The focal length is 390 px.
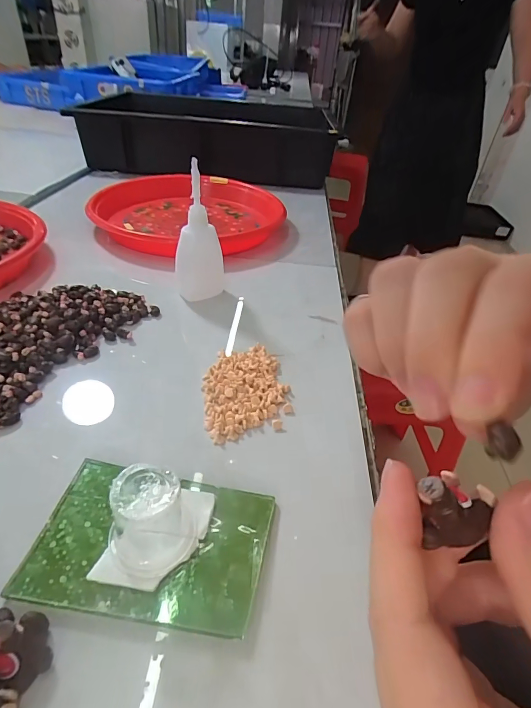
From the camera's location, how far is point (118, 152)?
0.64m

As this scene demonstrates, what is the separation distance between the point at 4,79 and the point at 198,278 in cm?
106.0

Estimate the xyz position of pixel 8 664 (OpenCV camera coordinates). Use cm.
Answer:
(-9.0, 10.9, 13.6)

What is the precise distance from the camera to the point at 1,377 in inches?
9.79

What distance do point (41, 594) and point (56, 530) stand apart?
27 millimetres

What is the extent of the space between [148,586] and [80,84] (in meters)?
1.01

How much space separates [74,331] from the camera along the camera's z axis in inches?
11.36

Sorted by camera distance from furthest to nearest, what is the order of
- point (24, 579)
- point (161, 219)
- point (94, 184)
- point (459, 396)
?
point (94, 184)
point (161, 219)
point (24, 579)
point (459, 396)

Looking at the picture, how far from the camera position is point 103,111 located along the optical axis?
58.3cm

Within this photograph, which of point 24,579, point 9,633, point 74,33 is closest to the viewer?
point 9,633

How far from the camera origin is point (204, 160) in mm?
663

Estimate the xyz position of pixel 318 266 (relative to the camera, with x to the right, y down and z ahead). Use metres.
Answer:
(0.060, -0.099, 0.435)

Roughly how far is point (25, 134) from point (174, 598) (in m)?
1.06

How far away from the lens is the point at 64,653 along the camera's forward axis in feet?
0.49

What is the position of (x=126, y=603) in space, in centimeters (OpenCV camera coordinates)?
(-5.7, 10.3, 15.9)

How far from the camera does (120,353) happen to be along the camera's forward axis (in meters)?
0.29

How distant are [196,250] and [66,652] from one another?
28.2cm

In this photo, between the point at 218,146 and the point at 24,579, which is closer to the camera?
the point at 24,579

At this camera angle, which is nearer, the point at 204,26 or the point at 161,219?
the point at 161,219

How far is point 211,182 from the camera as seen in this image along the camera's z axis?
57.7 cm

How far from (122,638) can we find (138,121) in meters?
0.66

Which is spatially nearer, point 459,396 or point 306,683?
point 459,396

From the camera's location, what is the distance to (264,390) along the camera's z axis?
10.41 inches
